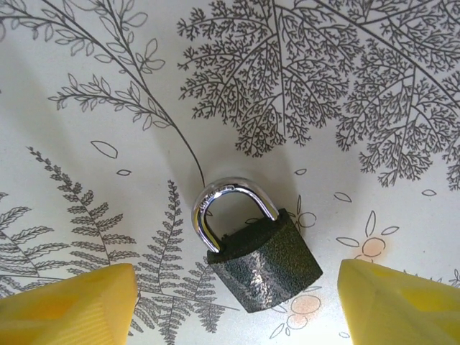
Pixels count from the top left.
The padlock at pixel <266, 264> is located 1.0 cm from the end effector's fingertips.
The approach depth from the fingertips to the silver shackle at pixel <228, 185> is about 1.2 cm.
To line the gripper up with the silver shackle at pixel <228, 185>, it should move 0.3 cm left and 2.8 cm up.
